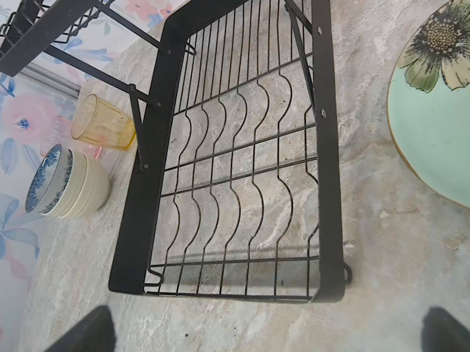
depth from camera for the rack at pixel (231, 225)
A: 0.20 m
B: 0.39 m
Answer: B
Gripper needs to go left or right to reach the rack?
A: right
B: left
Answer: B
